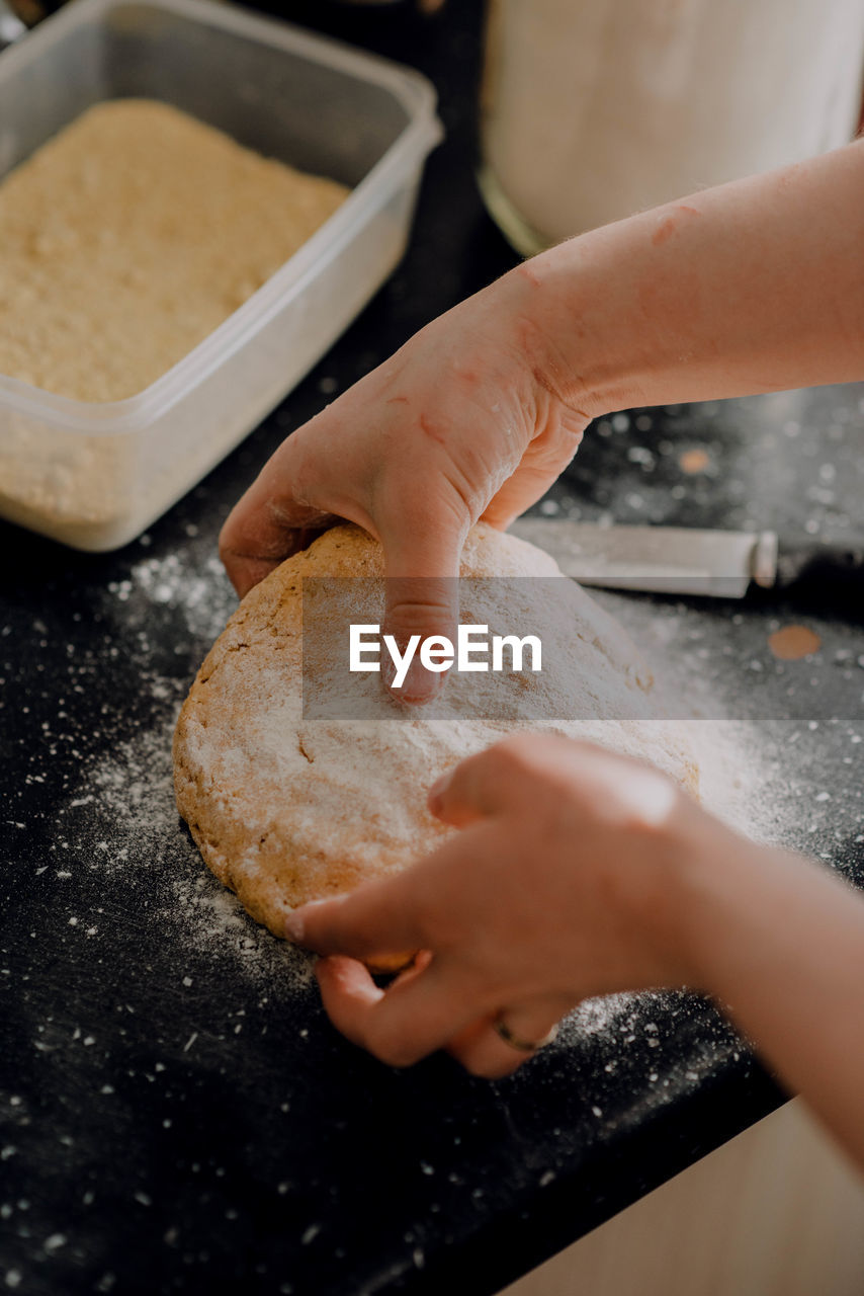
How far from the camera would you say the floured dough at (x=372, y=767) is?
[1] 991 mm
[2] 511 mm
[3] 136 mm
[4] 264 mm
2
